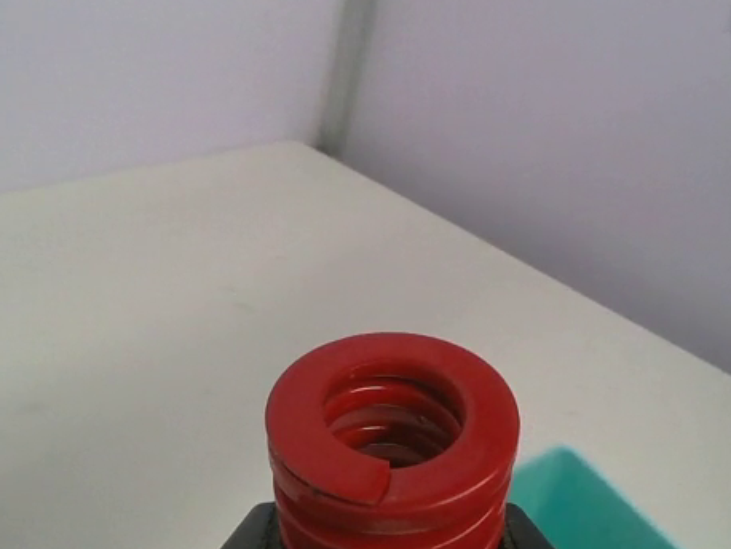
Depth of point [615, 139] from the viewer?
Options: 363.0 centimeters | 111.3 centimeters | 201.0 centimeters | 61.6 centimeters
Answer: 61.6 centimeters
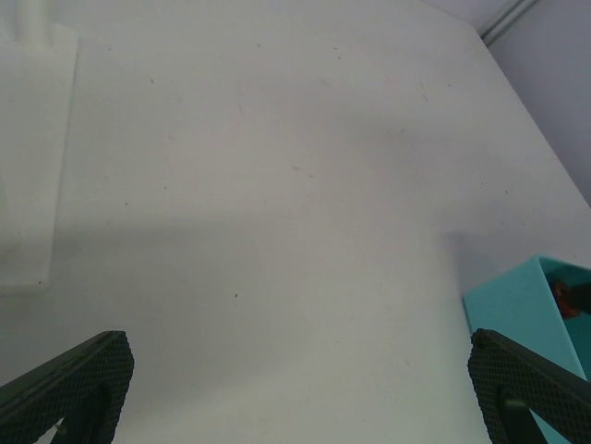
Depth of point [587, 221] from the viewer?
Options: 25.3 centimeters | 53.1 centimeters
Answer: 53.1 centimeters
